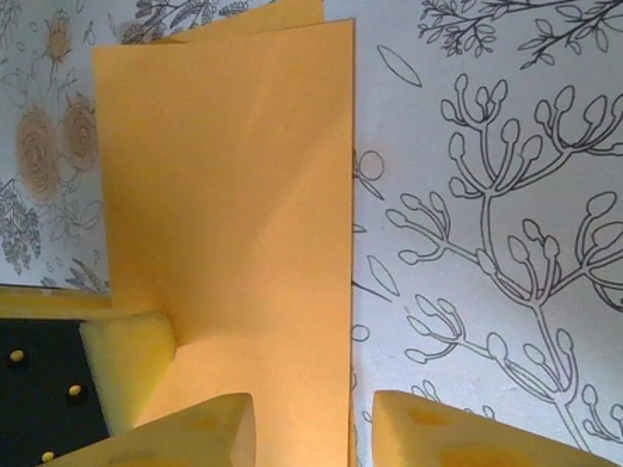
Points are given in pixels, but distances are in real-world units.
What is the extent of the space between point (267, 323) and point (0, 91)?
7.33 inches

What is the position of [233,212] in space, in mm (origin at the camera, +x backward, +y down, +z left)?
(-155, -6, 22)

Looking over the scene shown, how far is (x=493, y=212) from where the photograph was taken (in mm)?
110

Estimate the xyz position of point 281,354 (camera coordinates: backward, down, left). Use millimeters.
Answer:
(-154, 33, 8)

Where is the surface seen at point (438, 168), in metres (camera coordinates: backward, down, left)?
(-0.116, -0.014, -0.027)

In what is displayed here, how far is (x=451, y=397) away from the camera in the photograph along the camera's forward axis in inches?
4.85

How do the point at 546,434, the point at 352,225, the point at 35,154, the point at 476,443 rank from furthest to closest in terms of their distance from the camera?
1. the point at 35,154
2. the point at 352,225
3. the point at 546,434
4. the point at 476,443

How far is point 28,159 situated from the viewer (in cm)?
24.2

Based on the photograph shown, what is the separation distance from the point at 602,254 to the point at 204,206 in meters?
0.106

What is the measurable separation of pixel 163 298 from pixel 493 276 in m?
0.112

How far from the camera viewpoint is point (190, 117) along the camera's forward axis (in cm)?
16.0

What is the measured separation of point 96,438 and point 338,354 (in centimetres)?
6.8

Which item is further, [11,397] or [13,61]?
[13,61]

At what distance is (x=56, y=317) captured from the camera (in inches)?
5.75

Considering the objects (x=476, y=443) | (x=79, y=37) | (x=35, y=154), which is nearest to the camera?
(x=476, y=443)

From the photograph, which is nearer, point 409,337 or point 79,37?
point 409,337

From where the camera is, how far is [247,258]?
0.510ft

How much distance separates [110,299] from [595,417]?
0.161 m

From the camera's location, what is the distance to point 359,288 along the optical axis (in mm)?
134

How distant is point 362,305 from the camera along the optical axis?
0.442ft

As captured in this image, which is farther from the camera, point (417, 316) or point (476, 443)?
point (417, 316)

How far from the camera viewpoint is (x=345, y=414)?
14.4 cm

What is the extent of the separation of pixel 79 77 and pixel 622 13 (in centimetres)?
18.0
